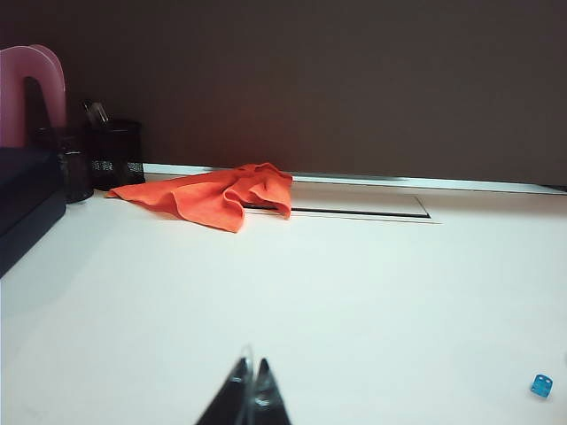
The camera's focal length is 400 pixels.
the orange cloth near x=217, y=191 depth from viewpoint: 24.7 inches
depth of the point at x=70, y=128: 23.5 inches
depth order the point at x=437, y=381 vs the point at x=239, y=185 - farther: The point at x=239, y=185
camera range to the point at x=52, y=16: 24.2 inches
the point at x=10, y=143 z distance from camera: 23.0 inches
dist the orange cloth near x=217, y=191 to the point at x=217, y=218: 2.8 inches
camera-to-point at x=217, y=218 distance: 22.4 inches
